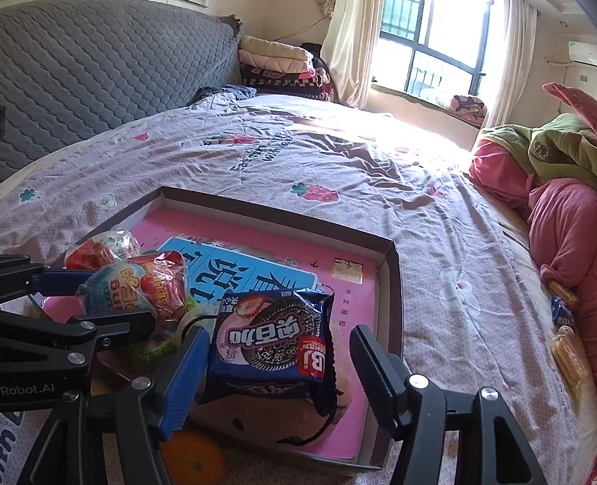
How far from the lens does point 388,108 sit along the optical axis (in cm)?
233.0

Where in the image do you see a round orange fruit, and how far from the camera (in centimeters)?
(195, 463), 8.7 centimeters

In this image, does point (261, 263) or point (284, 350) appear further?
point (261, 263)

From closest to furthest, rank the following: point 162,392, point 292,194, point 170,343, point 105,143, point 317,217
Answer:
point 162,392
point 170,343
point 317,217
point 292,194
point 105,143

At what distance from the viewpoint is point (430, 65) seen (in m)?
2.46

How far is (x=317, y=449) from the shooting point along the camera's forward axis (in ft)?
0.39

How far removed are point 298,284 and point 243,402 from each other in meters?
0.14

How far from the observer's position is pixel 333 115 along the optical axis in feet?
3.17

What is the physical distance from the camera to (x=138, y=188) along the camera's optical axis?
33.6 centimetres

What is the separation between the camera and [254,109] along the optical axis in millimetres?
829

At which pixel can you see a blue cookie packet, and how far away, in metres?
(272, 339), 0.108 metres

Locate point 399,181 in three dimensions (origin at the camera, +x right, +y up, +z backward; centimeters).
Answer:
(21.2, 12.8, -50.9)

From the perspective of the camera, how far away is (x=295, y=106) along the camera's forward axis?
3.619ft

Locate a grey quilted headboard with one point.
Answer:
[71,83]

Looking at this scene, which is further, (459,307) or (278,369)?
(459,307)

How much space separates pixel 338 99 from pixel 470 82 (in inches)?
79.62

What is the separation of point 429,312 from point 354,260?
0.10m

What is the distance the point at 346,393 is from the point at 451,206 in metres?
0.47

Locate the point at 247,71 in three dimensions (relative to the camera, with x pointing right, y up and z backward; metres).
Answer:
(-0.335, 1.222, -1.550)

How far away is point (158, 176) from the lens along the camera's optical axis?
36.9 cm
